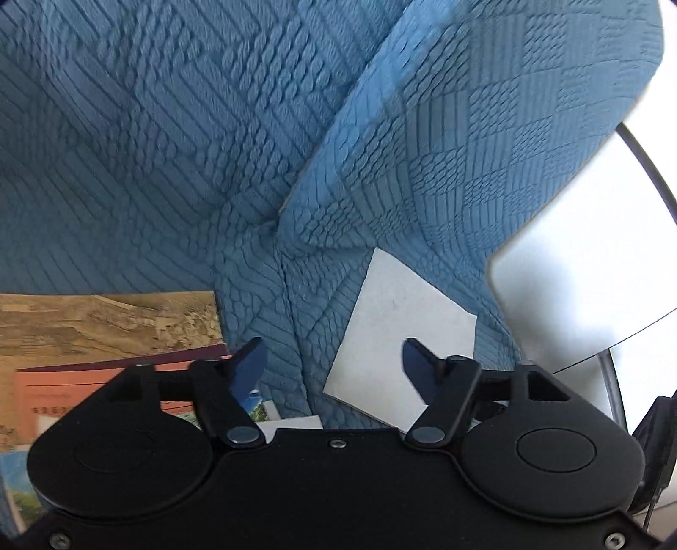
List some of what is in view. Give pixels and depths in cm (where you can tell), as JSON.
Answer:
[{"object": "white sheet", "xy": [292, 423]}, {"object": "pale chair shell", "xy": [584, 275], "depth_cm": 40.6}, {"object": "white booklet", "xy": [394, 339], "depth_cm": 30.2}, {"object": "blue quilted cover", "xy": [191, 148], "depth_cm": 21.0}, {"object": "orange-red card", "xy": [85, 389]}]

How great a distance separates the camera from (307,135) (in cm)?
22.7

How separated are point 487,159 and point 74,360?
380mm

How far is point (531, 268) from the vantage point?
0.492 metres

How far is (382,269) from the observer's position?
345 mm

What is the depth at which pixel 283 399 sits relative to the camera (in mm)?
218

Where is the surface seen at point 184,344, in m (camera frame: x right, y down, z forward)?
(-0.104, 0.052, 0.193)

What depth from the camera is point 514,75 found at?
18.9 centimetres

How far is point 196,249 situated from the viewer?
237mm

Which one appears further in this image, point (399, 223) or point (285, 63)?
point (399, 223)

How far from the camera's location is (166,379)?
0.264 feet

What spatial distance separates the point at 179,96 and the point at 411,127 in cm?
16.9

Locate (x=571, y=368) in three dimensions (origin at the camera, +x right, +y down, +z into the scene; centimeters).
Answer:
(40.5, 17.3, 41.7)

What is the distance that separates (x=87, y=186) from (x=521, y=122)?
0.385 m

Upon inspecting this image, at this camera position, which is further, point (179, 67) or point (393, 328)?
point (393, 328)

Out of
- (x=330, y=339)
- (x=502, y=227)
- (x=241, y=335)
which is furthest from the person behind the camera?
(x=502, y=227)

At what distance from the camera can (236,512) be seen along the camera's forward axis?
38 mm

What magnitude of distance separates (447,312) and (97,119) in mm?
402
